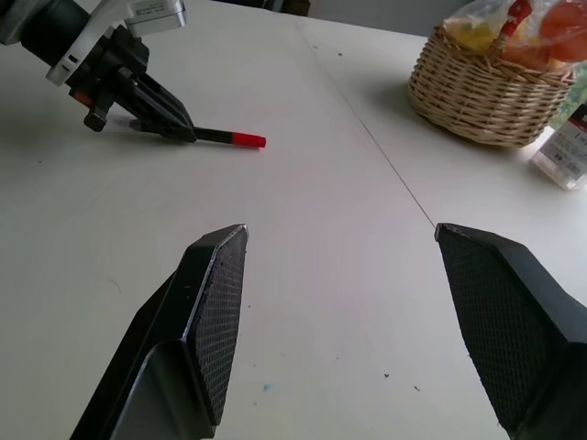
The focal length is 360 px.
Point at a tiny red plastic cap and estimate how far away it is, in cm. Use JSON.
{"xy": [241, 139], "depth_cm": 30.9}
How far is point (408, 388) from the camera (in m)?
0.19
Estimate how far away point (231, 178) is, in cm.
28.1
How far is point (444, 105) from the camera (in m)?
0.43
